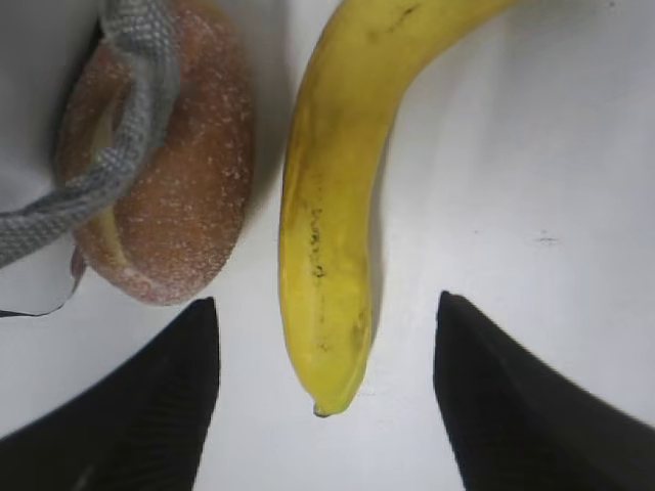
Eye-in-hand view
Question: What's the spatial distance between the surface at (167, 142) and the surface at (205, 46) in mm?
Answer: ~38 millimeters.

Question: What's the spatial distance between the surface at (552, 63) and the surface at (399, 30) in mm?
Answer: ~63 millimeters.

Question: What's the spatial distance between the surface at (366, 244) and the surface at (581, 52) in mm?
Answer: ~103 millimeters.

Question: How far does the surface at (552, 63) lie from the point of view of this shot in mm?
Answer: ~185 millimeters.

